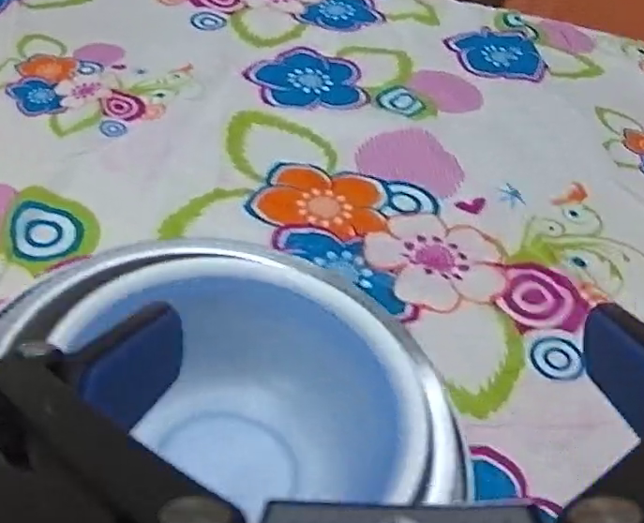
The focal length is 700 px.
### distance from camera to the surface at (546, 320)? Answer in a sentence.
I'd estimate 0.329 meters.

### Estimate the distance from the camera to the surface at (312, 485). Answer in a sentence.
The camera is 0.230 meters from the surface at (312, 485).

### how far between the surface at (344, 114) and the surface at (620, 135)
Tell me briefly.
Roughly 0.201 meters.

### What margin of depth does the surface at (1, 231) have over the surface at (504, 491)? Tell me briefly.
Just about 0.059 meters.

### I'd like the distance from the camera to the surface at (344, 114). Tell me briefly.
Somewhere near 0.431 meters.

